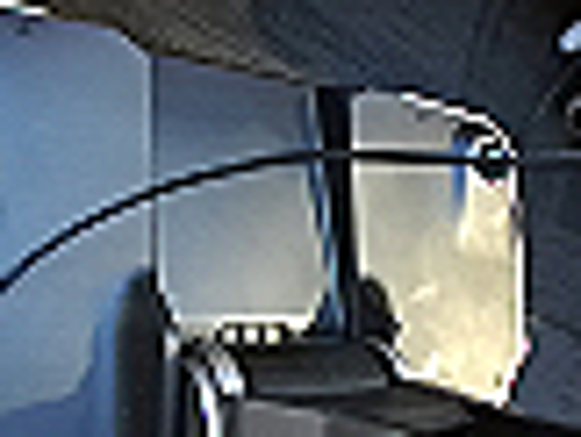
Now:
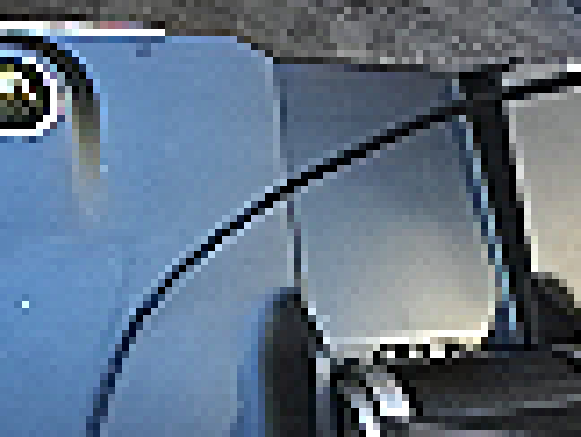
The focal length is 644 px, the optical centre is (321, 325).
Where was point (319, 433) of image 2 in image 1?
[163, 400]
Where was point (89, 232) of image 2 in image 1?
out of view
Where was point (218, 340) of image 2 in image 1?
[76, 311]
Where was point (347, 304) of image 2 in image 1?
[197, 285]
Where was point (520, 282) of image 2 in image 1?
[346, 279]
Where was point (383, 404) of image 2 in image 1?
[222, 382]
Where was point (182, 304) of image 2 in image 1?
[44, 275]
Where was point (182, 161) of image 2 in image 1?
[53, 141]
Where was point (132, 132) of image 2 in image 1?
[5, 107]
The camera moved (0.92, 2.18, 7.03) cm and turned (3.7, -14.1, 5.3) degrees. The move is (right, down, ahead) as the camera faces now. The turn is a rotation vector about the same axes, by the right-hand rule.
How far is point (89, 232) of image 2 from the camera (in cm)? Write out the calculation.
Same point in image 1: out of view, so can't triangulate
Depth by eye ≈ 40.0 cm
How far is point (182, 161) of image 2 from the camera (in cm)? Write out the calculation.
Same point in image 1: (53, 141)
Lens distortion: small
With the camera's turn undone = (53, 141) rotated by (-3.7, 14.1, -5.3) degrees = (215, 213)
Shift in y = 213 - 161 = 52 px
Pixels from centre = 213 - 325 = -112 px
Depth = (focal length * move down - pixels from centre * move ahead) / shift = (644 * 2.18 - (-112) * 7.03) / 52 = (1403.92 - (-787.36)) / 52 = 2191.28 / 52 = 42.1 cm
